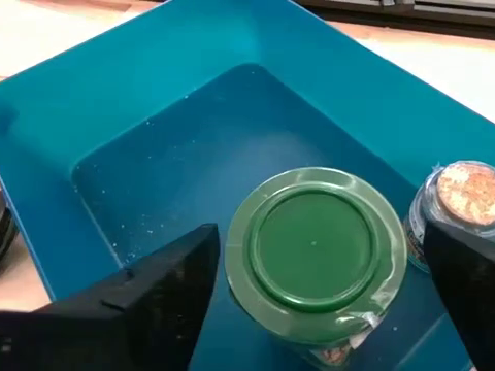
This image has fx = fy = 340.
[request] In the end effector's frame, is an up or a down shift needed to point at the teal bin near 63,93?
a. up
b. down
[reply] a. up
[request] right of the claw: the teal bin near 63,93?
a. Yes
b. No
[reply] b. No
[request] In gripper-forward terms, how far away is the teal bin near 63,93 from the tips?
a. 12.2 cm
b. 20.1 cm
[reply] a. 12.2 cm
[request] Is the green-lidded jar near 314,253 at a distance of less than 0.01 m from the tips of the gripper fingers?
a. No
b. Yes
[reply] a. No
